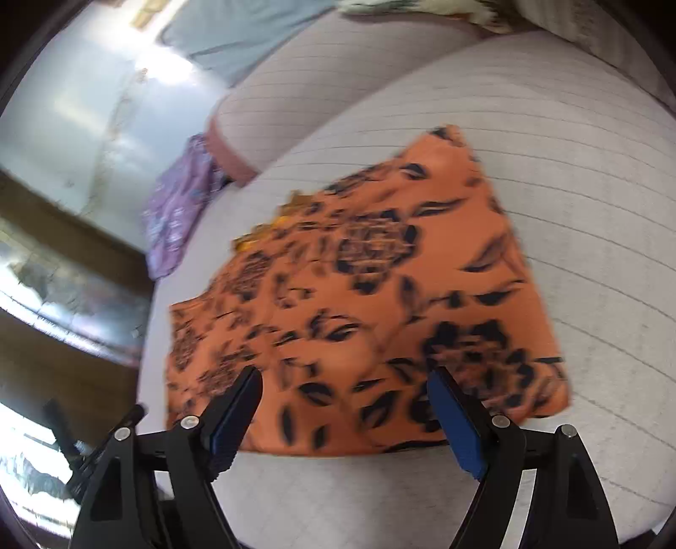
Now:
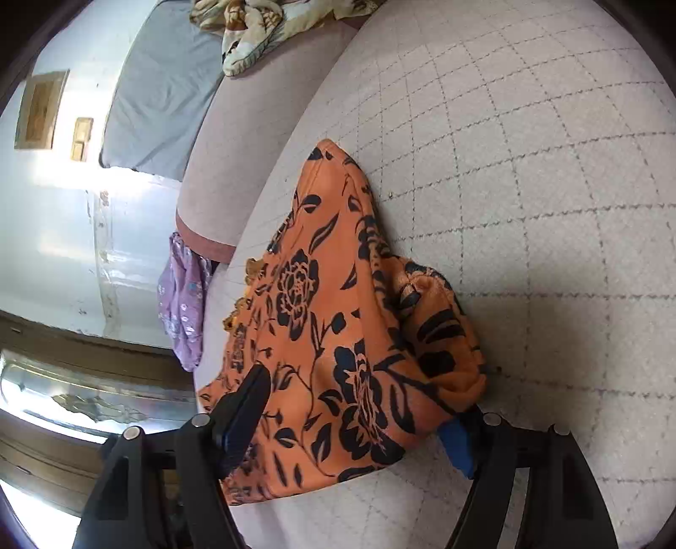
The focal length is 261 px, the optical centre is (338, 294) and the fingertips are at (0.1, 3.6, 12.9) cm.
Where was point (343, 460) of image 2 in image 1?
[405, 432]
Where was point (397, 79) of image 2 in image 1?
[526, 114]
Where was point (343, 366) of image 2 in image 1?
[440, 340]
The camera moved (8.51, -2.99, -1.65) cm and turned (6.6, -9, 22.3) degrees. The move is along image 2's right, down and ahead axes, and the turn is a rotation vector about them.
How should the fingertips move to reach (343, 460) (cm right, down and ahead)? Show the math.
In image 1: (405, 432)
Lens distortion: too large to triangulate
Depth by eye ~ 12.4 cm
Right of the camera ~ 0.3 cm
Down from the camera ~ 9.3 cm
Offset = (right, down, depth) - fingertips = (0.3, 9.3, 12.4) - (0.1, 3.6, 12.9) = (0.2, 5.7, -0.5) cm
Between the fingers? no
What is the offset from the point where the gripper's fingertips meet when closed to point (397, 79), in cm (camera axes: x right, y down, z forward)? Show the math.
In image 1: (526, 114)
Lens distortion: too large to triangulate
Depth by eye ~ 18.9 cm
Right of the camera ~ 5.9 cm
Down from the camera ~ -21.5 cm
Offset = (right, down, depth) - fingertips = (5.9, -21.5, 18.9) - (0.1, 3.6, 12.9) = (5.8, -25.1, 6.0) cm
Between the fingers? no
